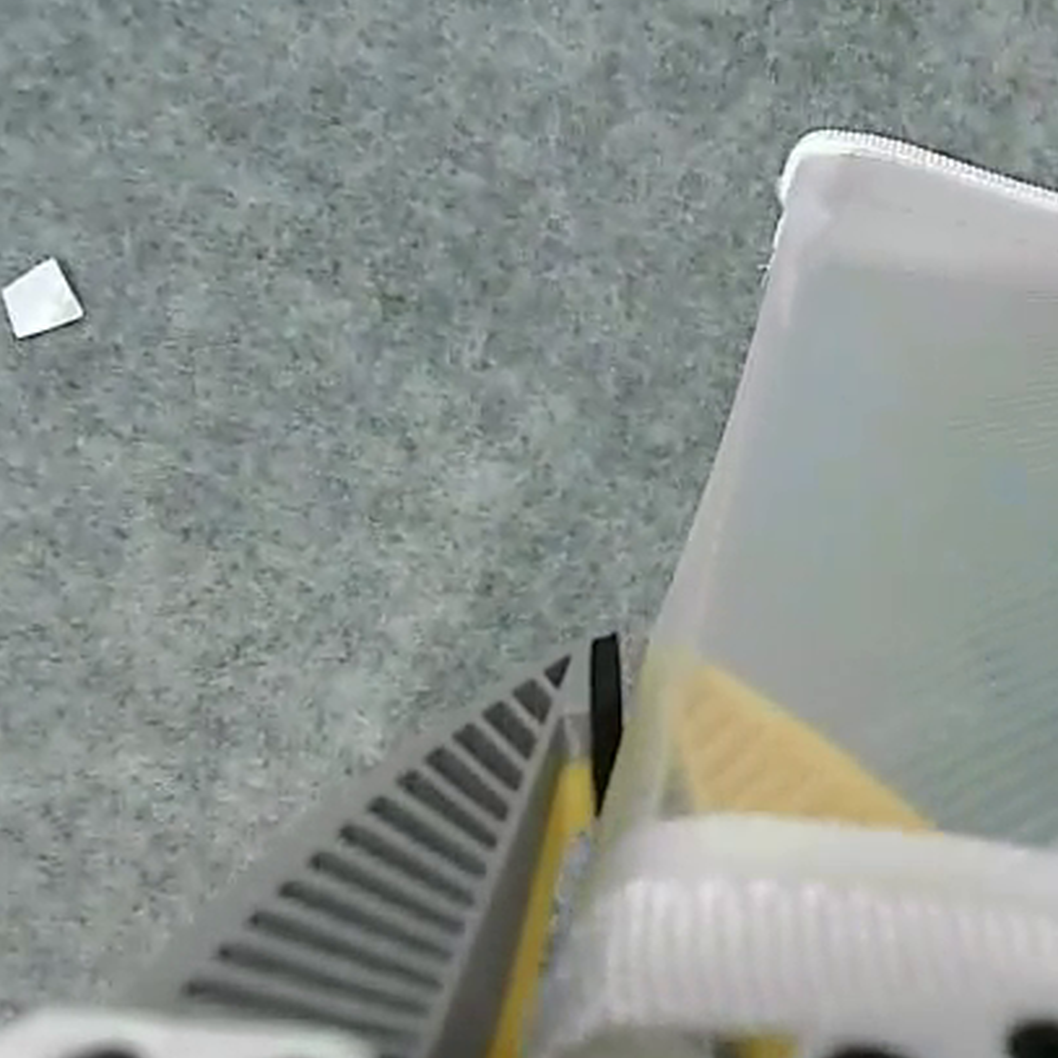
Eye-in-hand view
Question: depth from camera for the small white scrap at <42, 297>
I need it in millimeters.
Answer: 230 millimeters

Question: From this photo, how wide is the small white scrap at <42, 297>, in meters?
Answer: 0.015 meters

